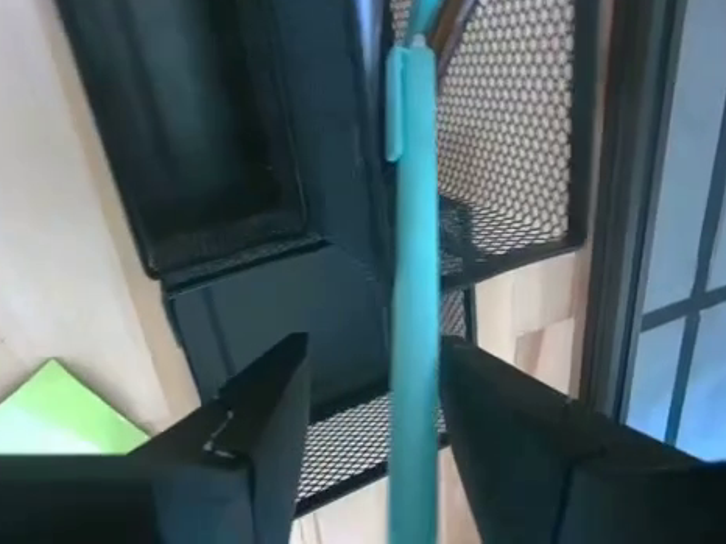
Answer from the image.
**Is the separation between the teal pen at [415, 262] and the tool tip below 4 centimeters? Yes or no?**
Yes

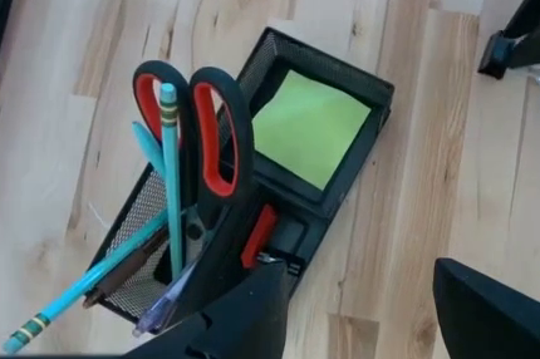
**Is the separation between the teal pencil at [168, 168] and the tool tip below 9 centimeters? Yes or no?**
No

